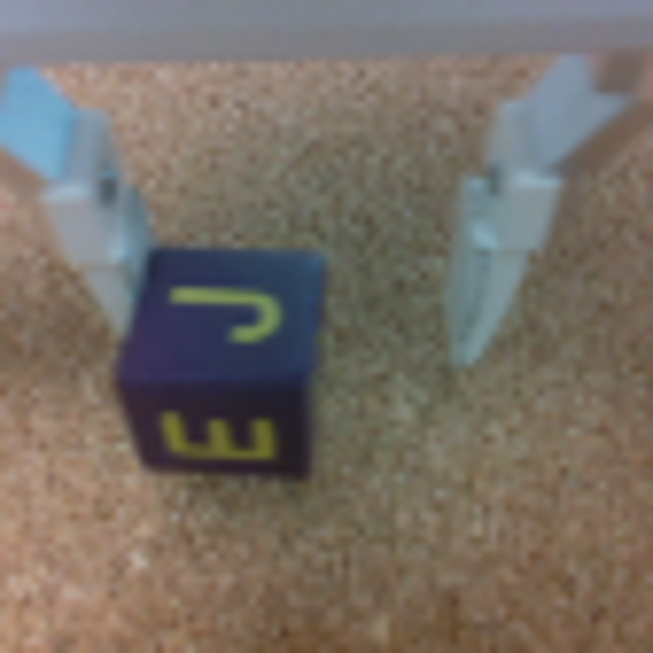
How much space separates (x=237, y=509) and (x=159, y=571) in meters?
0.023

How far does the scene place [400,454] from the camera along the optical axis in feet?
0.696

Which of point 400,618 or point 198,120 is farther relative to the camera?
point 198,120

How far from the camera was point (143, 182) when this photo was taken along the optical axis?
275 millimetres

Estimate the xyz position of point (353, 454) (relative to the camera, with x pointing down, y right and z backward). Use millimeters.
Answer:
(33, 5, -213)

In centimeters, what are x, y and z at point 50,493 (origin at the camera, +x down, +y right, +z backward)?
(4.2, -7.2, -20.8)

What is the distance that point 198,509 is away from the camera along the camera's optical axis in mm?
205

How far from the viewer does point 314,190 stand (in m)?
0.271

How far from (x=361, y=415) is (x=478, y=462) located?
1.29 inches

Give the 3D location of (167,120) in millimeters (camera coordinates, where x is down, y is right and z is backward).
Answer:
(-74, -60, -294)

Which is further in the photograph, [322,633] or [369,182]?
[369,182]

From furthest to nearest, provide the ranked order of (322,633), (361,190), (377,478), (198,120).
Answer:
(198,120) > (361,190) > (377,478) > (322,633)

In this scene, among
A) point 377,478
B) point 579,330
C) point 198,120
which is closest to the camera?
point 377,478

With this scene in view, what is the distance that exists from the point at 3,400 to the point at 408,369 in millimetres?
111

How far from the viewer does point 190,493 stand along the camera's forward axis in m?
0.207

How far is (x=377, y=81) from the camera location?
303 millimetres

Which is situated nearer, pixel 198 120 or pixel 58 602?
pixel 58 602

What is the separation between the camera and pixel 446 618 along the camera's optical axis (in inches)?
7.37

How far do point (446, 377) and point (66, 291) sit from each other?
117 millimetres

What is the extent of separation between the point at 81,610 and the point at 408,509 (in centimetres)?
8.0

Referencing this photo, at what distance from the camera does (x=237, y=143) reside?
0.937ft

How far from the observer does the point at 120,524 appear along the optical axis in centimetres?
20.3

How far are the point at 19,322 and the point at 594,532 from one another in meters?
0.169
